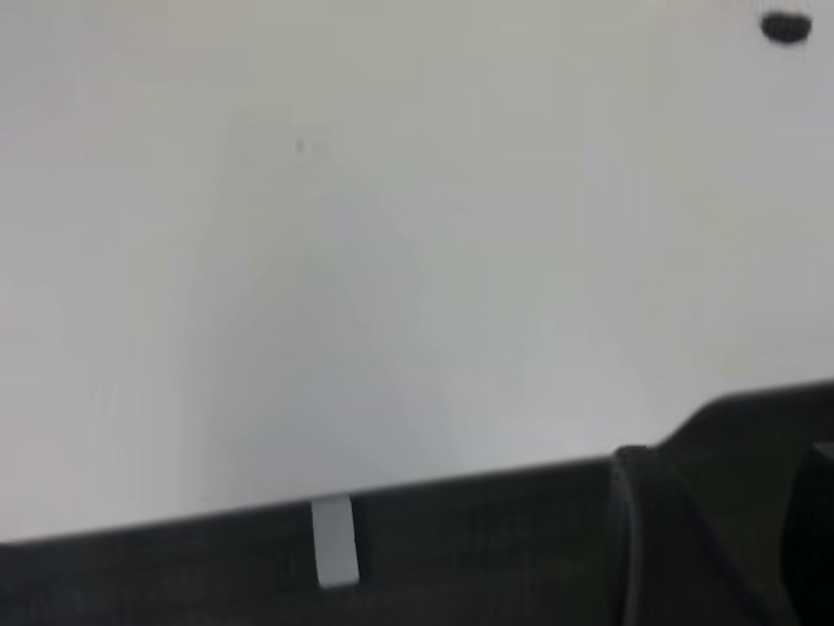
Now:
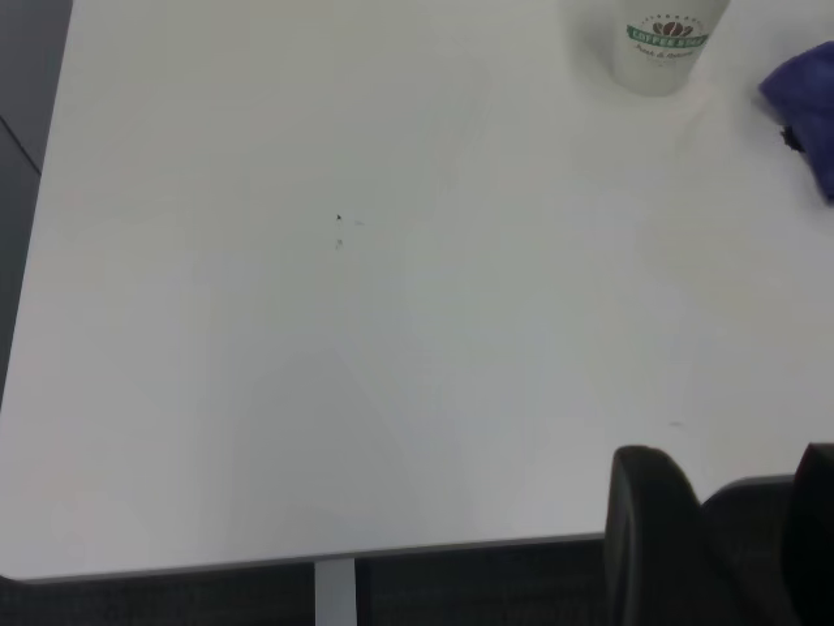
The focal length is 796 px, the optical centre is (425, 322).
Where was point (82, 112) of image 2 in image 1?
[16, 42]
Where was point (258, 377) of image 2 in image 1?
[228, 318]
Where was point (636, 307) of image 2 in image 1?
[612, 221]
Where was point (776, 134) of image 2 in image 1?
[753, 26]
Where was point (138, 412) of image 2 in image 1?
[108, 362]
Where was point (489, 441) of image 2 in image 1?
[468, 369]
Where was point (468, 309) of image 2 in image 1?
[440, 235]
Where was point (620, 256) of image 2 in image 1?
[595, 168]
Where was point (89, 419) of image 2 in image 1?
[57, 371]
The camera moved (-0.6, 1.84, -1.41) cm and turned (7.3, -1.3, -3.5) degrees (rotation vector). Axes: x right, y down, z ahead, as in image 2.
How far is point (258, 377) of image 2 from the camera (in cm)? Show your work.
In image 1: (228, 318)
Lens distortion: small
Without the rotation = (228, 318) rotated by (-7.3, 1.3, 3.5) degrees = (243, 408)
Parallax in y = 408 − 377 = 31 px
Pixels from centre = 408 − 322 = 86 px
Depth = (focal length × move down − pixels from centre × move ahead) / parallax = (796 × 1.84 − 86 × (-1.41)) / 31 = (1464.64 − (-121.26)) / 31 = 1585.9 / 31 = 51.2 cm
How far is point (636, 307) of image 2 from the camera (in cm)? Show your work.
In image 1: (612, 221)
Lens distortion: small
Without the rotation = (612, 221) rotated by (-7.3, 1.3, 3.5) degrees = (633, 335)
Parallax in y = 335 − 307 = 28 px
Pixels from centre = 335 − 322 = 13 px
Depth = (focal length × move down − pixels from centre × move ahead) / parallax = (796 × 1.84 − 13 × (-1.41)) / 28 = (1464.64 − (-18.33)) / 28 = 1482.97 / 28 = 53.0 cm
